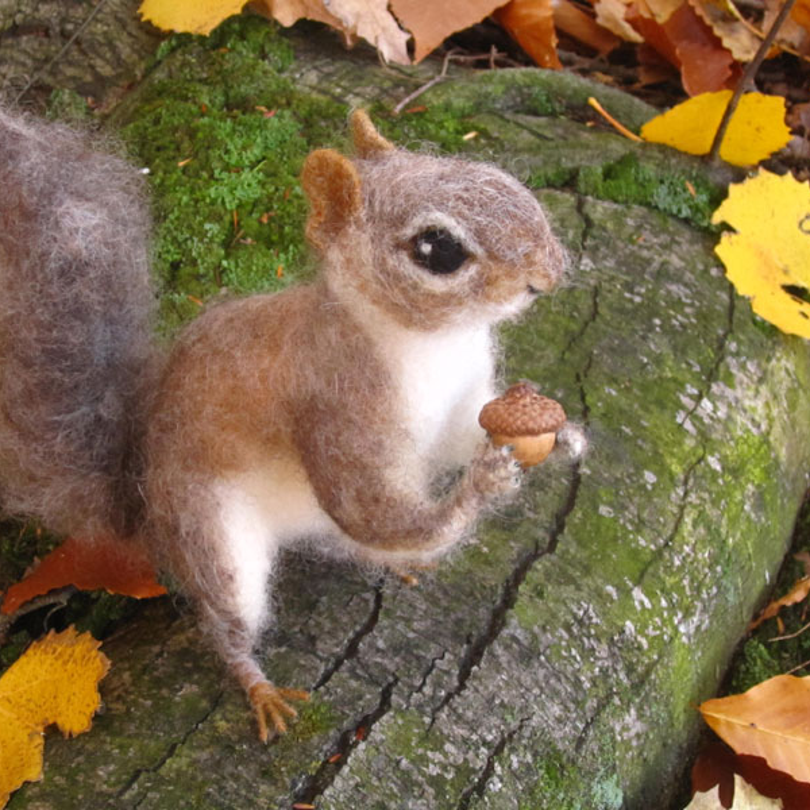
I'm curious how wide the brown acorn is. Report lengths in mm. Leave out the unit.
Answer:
17
